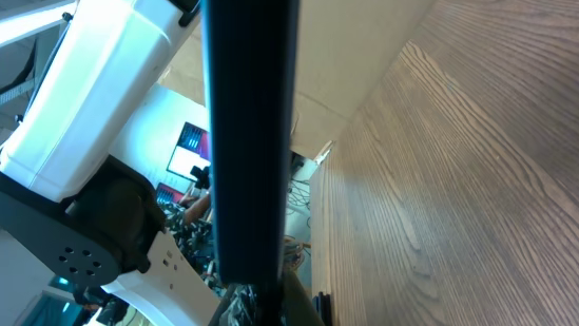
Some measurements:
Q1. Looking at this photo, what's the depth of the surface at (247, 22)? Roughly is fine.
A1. Approximately 0.04 m

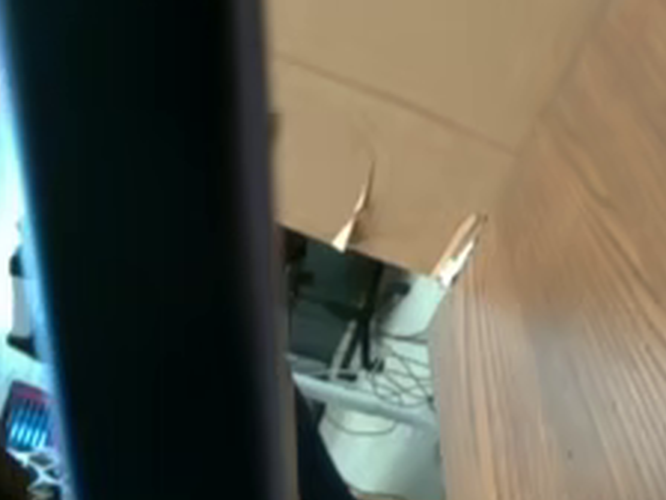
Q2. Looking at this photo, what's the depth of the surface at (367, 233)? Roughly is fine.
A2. Approximately 0.89 m

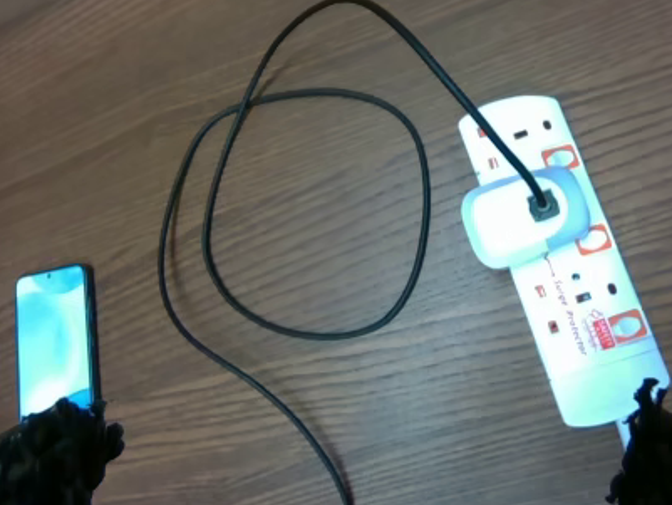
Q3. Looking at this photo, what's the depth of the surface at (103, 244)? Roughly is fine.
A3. Approximately 0.47 m

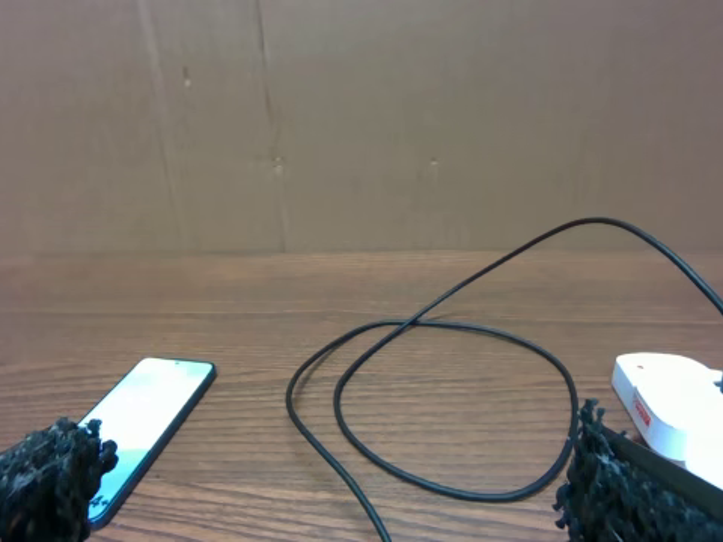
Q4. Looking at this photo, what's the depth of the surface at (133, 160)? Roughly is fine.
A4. Approximately 0.62 m

